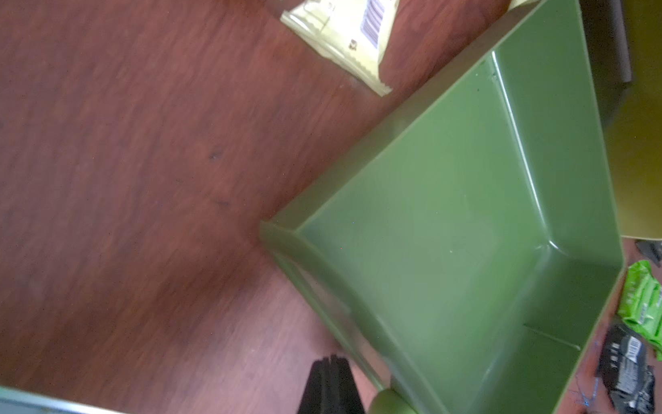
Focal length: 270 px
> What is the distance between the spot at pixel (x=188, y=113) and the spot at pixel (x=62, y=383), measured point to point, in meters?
0.101
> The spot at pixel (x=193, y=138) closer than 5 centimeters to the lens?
no
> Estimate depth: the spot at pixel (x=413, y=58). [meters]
0.151
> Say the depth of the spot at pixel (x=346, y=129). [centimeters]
13.6
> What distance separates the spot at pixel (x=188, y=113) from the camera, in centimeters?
10.5
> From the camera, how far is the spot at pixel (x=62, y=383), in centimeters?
9.4
